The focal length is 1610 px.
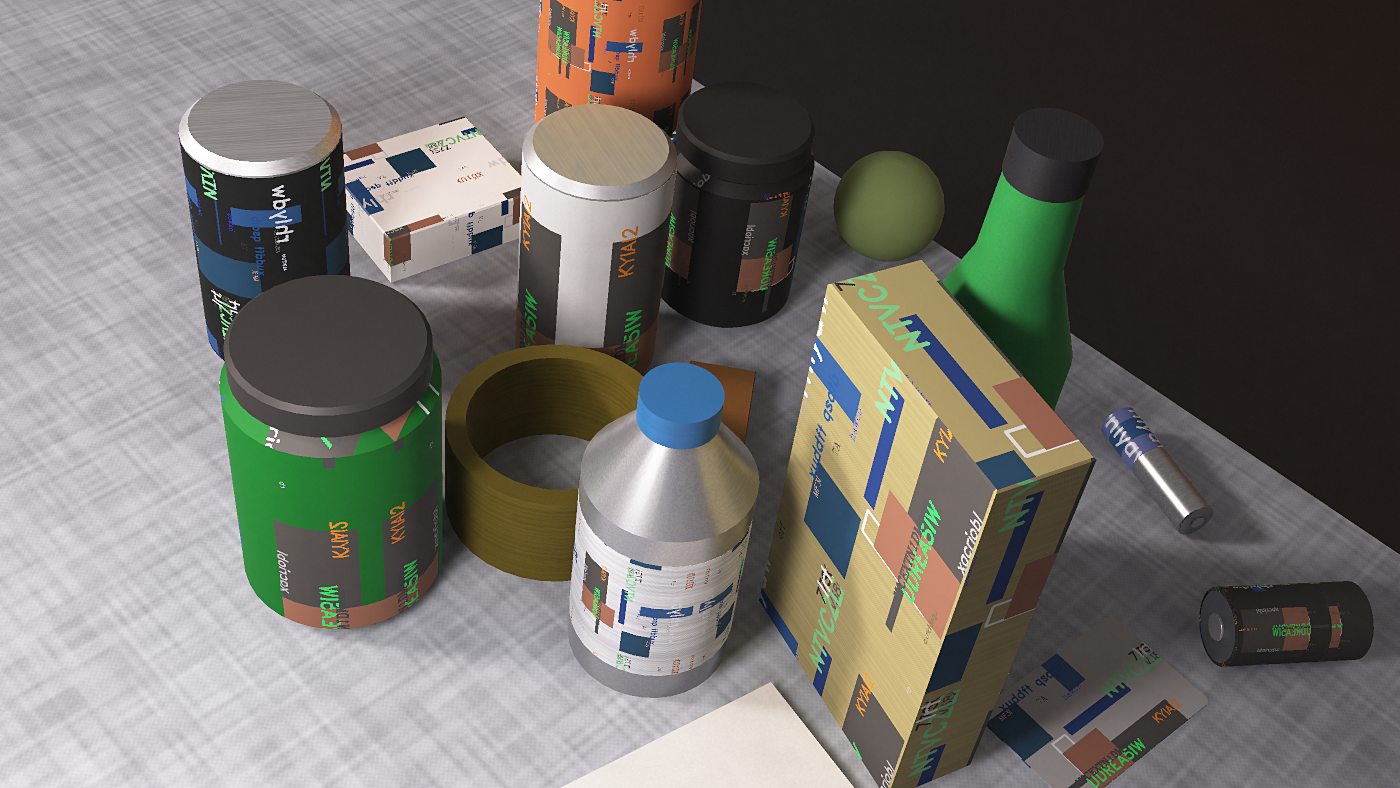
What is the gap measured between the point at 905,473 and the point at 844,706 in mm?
131

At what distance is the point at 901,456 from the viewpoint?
1.760ft

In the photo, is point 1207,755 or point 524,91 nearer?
point 1207,755

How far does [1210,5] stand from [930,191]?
170.5 cm

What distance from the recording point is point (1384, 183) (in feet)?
6.744

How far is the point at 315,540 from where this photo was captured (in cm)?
59.7

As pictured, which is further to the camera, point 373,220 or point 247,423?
point 373,220

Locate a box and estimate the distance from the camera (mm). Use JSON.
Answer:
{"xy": [915, 521], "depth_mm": 539}

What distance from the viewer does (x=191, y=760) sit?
0.594 m

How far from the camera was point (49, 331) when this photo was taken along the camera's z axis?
0.742m

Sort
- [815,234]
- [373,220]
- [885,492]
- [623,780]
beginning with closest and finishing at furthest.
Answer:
1. [885,492]
2. [623,780]
3. [373,220]
4. [815,234]

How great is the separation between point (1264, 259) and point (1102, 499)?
4.231 feet

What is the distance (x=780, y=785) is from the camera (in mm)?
609

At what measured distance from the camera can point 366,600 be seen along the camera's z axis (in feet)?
2.056

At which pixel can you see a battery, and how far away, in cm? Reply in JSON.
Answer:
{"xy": [1285, 623], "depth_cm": 65.9}

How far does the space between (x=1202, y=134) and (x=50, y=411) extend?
1.704 metres

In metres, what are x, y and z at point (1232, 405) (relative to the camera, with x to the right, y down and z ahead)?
(0.570, 0.012, 1.727)

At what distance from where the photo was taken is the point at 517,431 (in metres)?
0.722

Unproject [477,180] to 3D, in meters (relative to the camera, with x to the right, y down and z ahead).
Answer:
(-0.112, -0.107, 0.810)
